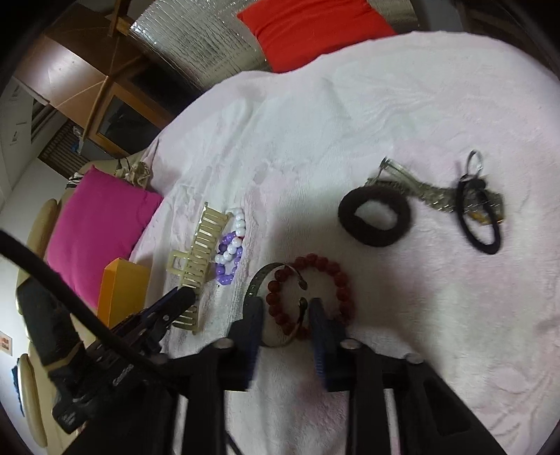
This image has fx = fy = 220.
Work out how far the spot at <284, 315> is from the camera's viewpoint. 144 millimeters
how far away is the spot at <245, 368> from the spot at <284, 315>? 74 millimeters
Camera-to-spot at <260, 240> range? 188 millimeters
